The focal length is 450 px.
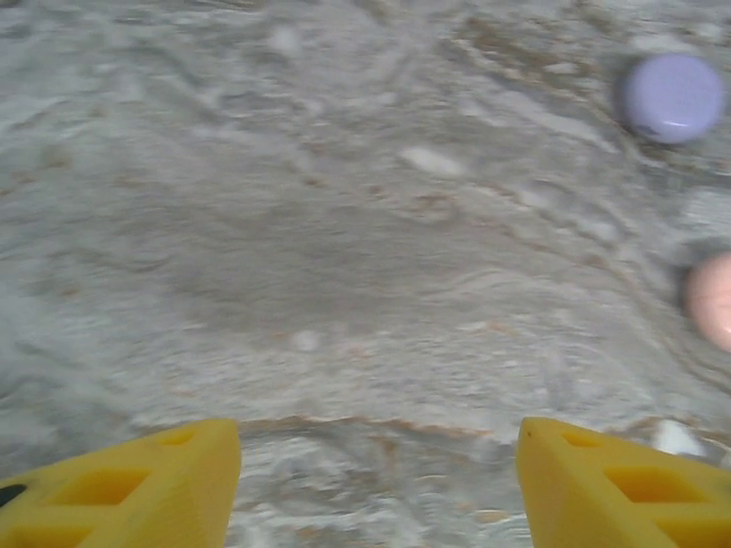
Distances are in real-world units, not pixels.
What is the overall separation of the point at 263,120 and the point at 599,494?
0.769 ft

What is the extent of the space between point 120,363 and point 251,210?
0.097 m

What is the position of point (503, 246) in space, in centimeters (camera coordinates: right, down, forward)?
(6.7, -1.5, 22.9)

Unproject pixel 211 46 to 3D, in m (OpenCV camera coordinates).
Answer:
(-0.092, -0.132, 0.256)

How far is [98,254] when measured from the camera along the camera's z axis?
8.88 inches

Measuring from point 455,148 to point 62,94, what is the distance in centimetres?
22.0

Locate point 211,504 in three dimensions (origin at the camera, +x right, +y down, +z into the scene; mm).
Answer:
(-29, 42, 81)

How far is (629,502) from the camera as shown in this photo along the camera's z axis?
2.32 inches

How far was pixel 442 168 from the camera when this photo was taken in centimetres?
23.9

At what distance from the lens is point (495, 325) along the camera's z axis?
219 millimetres

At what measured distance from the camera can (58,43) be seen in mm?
255

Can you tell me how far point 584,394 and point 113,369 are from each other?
0.224 metres

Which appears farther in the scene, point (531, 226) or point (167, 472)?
point (531, 226)

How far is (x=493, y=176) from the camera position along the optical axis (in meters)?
0.238

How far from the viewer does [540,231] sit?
0.757 feet

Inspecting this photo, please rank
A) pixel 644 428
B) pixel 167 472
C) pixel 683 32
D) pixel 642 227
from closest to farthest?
1. pixel 167 472
2. pixel 644 428
3. pixel 642 227
4. pixel 683 32

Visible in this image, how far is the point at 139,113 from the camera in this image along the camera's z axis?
24.5 cm

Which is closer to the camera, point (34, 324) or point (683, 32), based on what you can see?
point (34, 324)

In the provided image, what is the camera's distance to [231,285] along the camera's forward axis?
222mm

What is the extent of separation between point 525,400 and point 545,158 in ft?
0.418

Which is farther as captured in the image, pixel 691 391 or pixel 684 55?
pixel 684 55

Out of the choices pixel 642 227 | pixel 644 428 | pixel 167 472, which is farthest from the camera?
pixel 642 227
